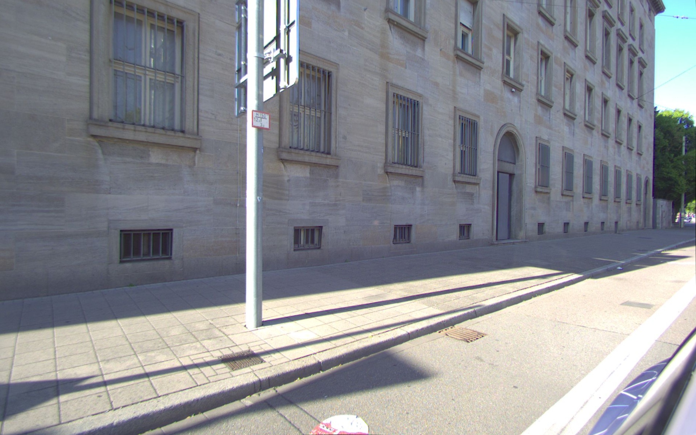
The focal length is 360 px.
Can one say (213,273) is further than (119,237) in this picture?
Yes

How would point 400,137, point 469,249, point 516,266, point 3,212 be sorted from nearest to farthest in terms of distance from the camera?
1. point 3,212
2. point 516,266
3. point 400,137
4. point 469,249

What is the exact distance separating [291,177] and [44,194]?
4236 millimetres

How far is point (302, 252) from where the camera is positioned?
8117mm

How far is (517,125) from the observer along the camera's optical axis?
1489cm

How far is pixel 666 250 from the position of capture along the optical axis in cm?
1525

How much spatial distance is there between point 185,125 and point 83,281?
294cm

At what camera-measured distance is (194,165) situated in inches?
261

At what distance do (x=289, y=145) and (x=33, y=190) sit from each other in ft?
14.5

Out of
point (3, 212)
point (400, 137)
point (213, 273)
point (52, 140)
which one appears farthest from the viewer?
point (400, 137)

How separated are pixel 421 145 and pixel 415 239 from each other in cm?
274

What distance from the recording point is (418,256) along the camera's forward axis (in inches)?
392

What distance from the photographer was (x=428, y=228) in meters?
11.2

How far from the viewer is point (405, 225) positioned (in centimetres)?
1089

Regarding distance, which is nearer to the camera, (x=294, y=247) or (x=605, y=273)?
(x=294, y=247)

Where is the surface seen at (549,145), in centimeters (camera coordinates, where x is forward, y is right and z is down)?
(1702, 973, -308)

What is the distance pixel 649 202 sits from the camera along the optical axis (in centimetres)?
3119

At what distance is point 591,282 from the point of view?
816 centimetres

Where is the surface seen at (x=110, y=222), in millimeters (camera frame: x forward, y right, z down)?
(5785, -3746, 146)

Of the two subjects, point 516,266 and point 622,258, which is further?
point 622,258

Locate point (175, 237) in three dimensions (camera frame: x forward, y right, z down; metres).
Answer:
(6.44, -2.99, 0.42)

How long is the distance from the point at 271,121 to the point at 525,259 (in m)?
8.86

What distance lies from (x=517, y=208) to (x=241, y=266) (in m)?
12.9
